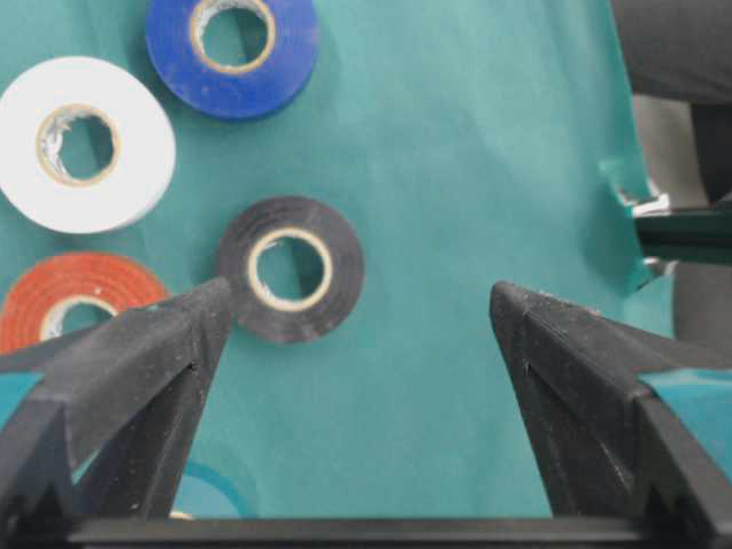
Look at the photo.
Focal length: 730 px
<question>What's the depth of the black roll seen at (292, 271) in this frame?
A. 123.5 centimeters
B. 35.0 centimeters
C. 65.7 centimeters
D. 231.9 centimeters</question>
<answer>B. 35.0 centimeters</answer>
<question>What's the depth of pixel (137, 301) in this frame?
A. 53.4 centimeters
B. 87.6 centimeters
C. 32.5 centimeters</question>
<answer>C. 32.5 centimeters</answer>
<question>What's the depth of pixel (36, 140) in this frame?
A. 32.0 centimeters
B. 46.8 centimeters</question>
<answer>A. 32.0 centimeters</answer>
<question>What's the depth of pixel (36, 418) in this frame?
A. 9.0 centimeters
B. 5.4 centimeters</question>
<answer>A. 9.0 centimeters</answer>
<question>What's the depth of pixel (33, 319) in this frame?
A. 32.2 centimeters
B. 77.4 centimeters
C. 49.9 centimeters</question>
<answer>A. 32.2 centimeters</answer>
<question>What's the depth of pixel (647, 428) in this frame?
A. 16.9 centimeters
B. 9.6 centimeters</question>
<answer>B. 9.6 centimeters</answer>
